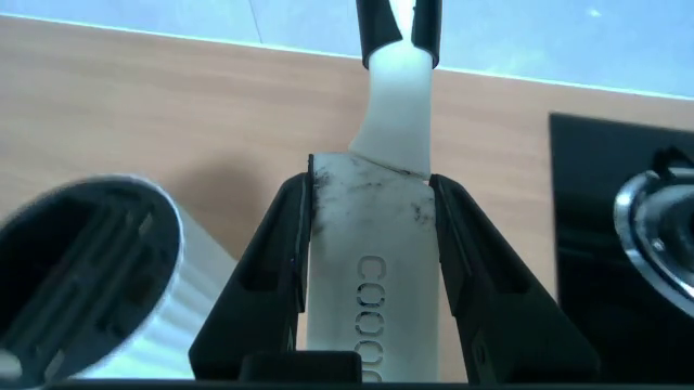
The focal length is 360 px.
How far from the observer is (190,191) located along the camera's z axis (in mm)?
514

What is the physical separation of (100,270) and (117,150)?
0.41 m

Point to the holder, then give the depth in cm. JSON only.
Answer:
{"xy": [98, 270], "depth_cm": 23.3}

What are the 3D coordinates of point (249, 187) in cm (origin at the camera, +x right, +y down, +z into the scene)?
(-13.5, -0.9, 51.0)

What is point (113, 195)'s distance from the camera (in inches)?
10.34

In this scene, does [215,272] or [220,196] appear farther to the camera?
[220,196]

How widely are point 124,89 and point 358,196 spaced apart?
0.70m

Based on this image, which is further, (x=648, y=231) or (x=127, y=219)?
(x=648, y=231)

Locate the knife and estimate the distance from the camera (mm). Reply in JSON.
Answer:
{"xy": [393, 103], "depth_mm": 132}

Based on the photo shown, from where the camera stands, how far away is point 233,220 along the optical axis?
1.577 feet

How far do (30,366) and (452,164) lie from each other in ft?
1.56

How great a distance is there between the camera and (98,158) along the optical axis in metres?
0.56

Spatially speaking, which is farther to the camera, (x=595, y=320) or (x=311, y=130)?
(x=311, y=130)

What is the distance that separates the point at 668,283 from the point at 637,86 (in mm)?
329

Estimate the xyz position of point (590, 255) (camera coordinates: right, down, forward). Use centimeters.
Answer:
(29.6, 7.3, 42.3)

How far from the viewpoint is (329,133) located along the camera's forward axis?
555 millimetres

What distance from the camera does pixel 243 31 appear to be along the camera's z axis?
0.67 metres

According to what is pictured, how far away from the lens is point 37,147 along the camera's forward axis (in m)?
0.59

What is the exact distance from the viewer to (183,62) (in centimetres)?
68.9
